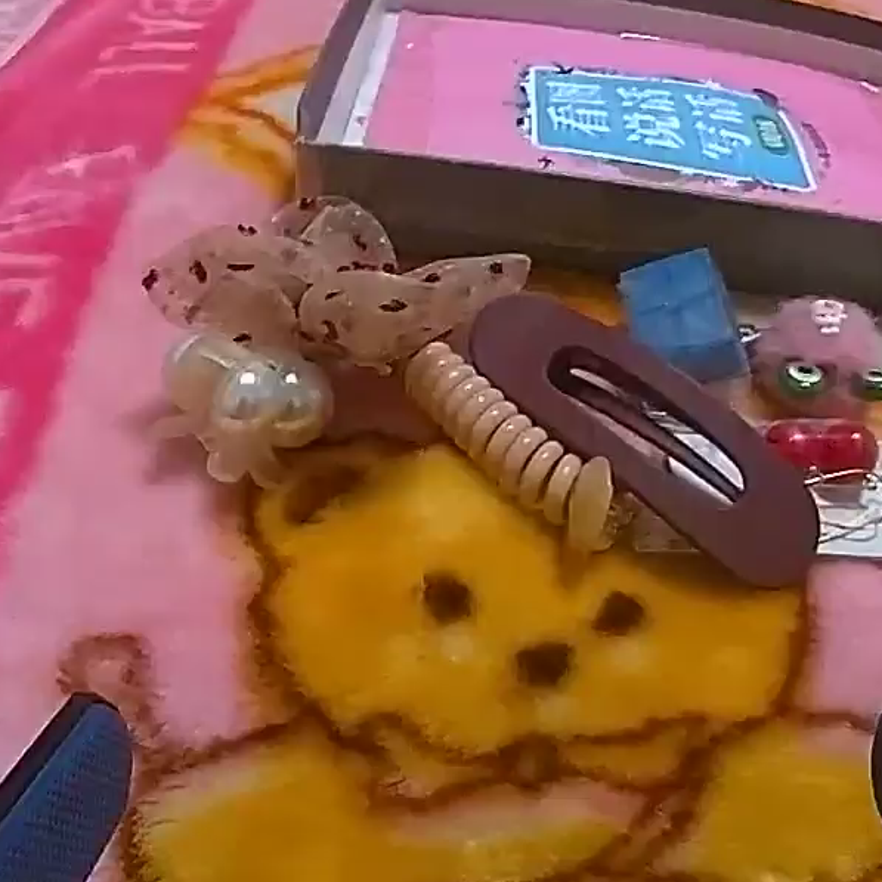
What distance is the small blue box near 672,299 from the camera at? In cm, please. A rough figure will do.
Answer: 26 centimeters
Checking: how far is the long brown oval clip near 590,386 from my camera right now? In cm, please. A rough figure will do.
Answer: 24 centimeters
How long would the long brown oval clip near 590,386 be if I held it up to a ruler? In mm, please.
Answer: 110 millimeters
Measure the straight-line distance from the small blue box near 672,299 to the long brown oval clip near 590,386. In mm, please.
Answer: 44 millimeters
